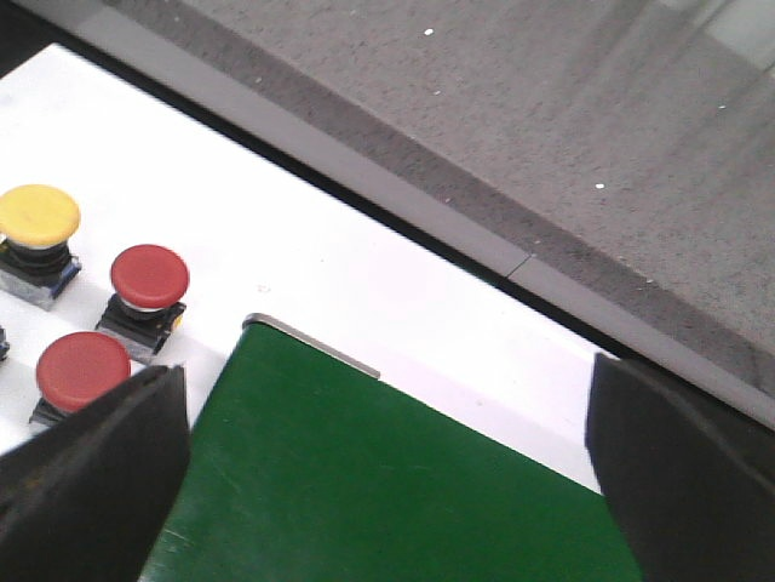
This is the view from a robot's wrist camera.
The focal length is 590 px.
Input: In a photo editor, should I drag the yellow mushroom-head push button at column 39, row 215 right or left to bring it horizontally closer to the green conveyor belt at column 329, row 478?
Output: right
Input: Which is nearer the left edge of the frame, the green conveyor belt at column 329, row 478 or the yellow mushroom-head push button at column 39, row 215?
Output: the yellow mushroom-head push button
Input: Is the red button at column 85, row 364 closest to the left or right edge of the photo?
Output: left
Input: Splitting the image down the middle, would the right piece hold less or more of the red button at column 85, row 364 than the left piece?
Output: less
